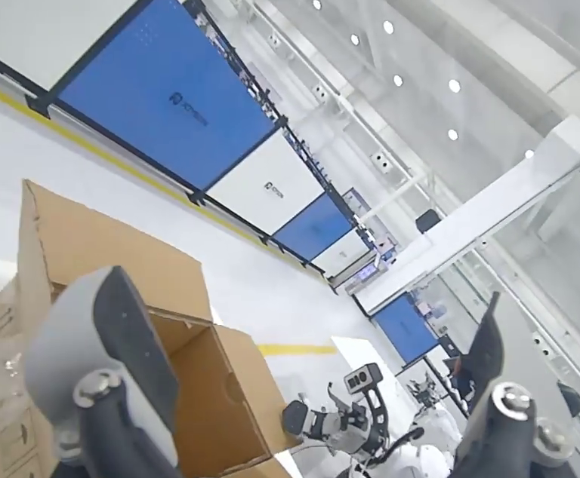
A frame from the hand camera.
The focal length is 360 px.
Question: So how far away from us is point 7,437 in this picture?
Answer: 11.2 in from the camera.

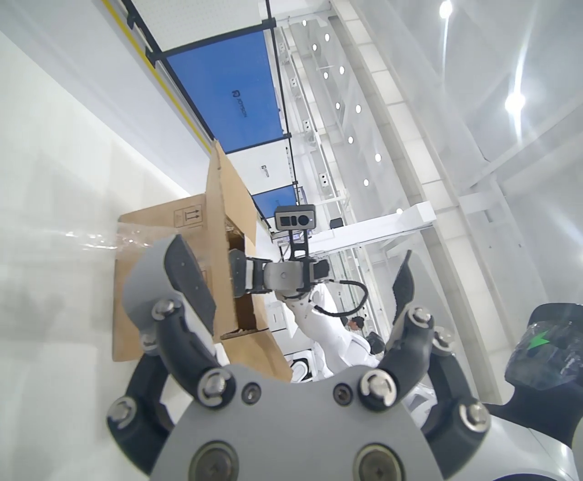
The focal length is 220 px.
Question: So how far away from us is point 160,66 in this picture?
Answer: 78.6 in from the camera.

